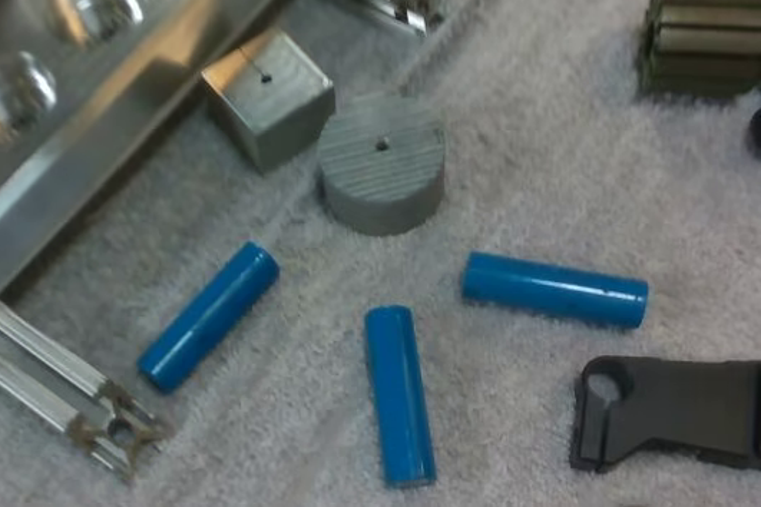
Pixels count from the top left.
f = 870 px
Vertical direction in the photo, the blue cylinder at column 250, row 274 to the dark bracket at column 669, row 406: down.
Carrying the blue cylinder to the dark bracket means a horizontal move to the right in the frame.
